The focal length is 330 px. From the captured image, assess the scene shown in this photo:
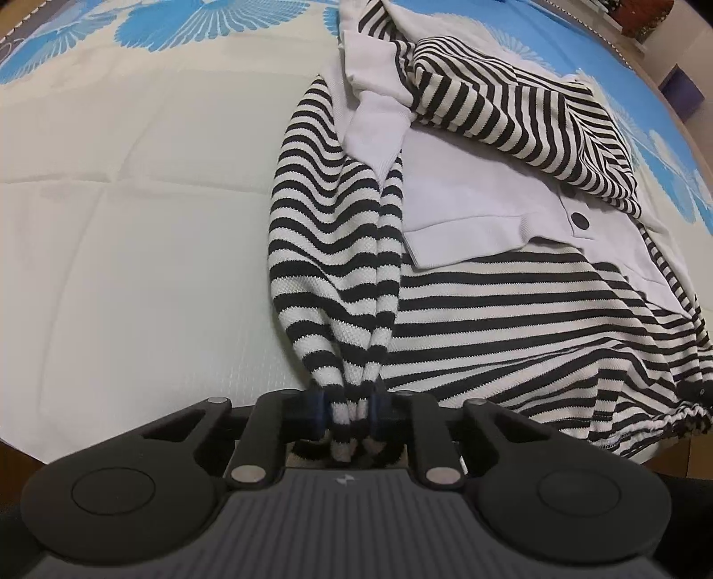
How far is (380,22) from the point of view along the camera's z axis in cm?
28.8

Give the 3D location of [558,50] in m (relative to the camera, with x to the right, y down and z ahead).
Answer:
(0.461, -0.546, 0.459)

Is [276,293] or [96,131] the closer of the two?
[276,293]

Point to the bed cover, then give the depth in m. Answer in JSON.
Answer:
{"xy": [134, 223], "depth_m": 0.183}

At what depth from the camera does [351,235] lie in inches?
6.98

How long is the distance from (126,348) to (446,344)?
7.53 inches

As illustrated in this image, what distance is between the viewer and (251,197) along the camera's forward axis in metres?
0.204

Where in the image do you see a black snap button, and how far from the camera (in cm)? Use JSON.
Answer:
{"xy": [579, 219], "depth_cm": 25.7}

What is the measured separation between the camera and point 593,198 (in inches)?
10.98

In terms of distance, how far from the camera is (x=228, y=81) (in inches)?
9.28

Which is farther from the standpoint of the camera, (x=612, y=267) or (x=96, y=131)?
(x=612, y=267)

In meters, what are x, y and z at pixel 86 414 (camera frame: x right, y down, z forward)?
(-0.157, 0.070, 0.142)

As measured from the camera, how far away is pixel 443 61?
24.1 centimetres

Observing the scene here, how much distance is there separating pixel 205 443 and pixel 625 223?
0.443 metres

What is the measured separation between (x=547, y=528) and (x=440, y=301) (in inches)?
6.47

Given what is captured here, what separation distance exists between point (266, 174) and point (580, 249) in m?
0.255

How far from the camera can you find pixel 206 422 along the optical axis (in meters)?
0.078

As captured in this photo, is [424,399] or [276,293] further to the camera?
[276,293]

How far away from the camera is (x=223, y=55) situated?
0.247 metres
